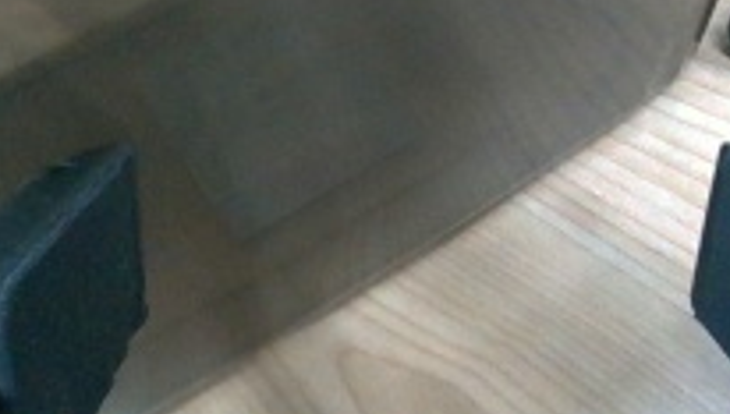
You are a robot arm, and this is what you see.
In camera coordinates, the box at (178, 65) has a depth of 85 millimeters.
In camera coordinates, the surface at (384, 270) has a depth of 163 millimeters.
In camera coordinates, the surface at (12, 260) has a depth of 65 millimeters.
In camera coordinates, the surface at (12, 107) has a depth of 77 millimeters.
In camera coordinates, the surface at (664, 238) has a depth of 162 millimeters.
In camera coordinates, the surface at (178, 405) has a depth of 153 millimeters.
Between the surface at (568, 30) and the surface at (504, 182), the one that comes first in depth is the surface at (568, 30).
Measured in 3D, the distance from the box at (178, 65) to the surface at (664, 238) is 115 millimeters.
